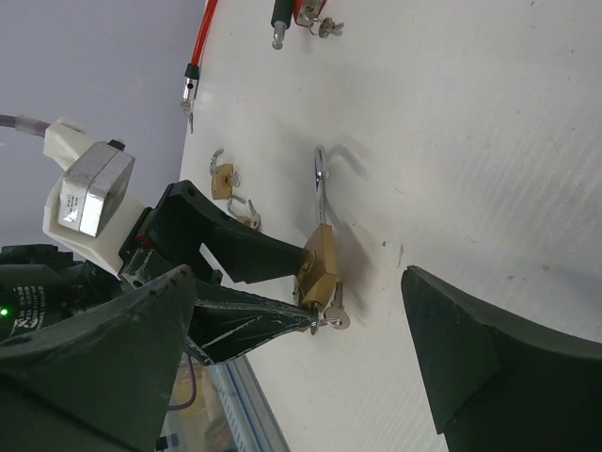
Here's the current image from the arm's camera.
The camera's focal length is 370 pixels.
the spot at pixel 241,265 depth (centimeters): 30.1
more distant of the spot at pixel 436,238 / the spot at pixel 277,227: spot at pixel 277,227
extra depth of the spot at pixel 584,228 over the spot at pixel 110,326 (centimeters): 6.4
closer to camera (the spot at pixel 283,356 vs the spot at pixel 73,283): spot at pixel 73,283
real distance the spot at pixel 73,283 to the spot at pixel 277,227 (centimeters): 18.9
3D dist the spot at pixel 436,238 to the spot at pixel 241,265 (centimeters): 15.9
